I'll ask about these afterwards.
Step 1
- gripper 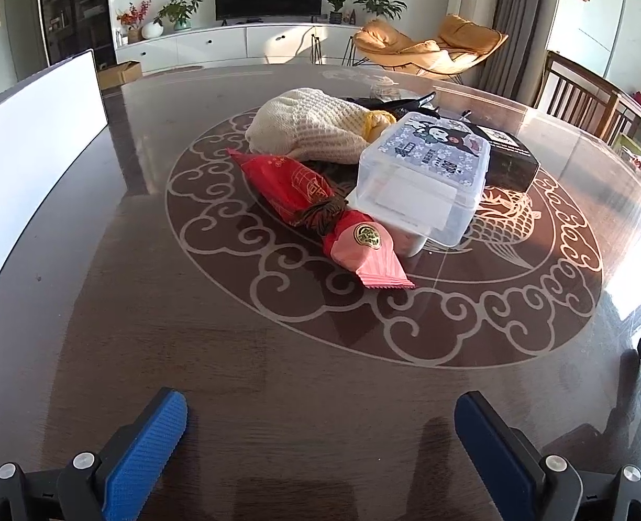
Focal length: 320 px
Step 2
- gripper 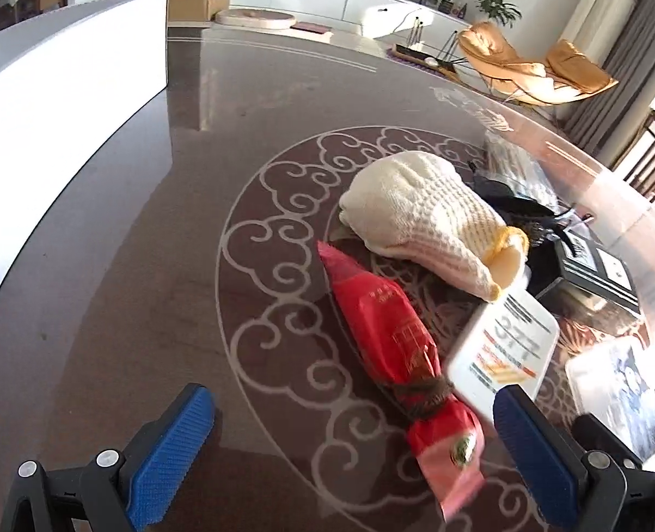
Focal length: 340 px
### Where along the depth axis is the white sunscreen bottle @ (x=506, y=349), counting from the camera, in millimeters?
149

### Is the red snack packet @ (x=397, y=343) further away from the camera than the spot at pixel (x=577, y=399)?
no

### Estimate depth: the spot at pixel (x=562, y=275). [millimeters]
166

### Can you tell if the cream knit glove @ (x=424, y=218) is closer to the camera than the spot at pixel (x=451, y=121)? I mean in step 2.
yes

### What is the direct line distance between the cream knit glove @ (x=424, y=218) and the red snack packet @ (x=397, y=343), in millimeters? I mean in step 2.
62

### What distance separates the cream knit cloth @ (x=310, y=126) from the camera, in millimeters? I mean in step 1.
195

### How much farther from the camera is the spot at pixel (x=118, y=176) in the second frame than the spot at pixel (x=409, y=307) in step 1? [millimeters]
43

